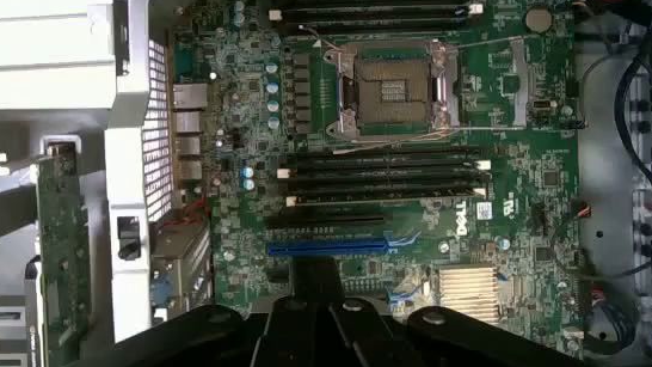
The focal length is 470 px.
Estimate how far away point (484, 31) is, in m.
0.354
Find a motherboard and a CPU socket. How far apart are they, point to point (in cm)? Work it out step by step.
Motherboard: at (377, 121), depth ~ 35.4 cm
CPU socket: at (393, 85), depth ~ 35.5 cm
Gap in the image plane ~ 3.0 cm
Depth gap = 35.5 - 35.4 = 0.1 cm
Distance = sqrt(gap in the image plane**2 + depth gap**2) = sqrt(3.0**2 + 0.1**2) = 3.0 cm
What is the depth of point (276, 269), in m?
0.359
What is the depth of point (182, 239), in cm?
27.9
